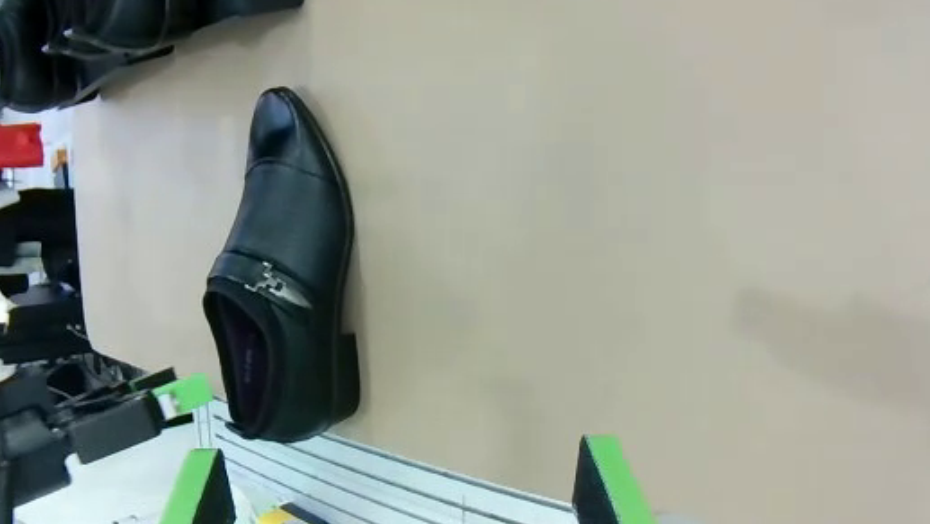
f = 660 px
Whats the length of the shoe at [274, 298]
approx. 271 mm
What's the grasp width for the shoe at [274, 298]?
approx. 101 mm
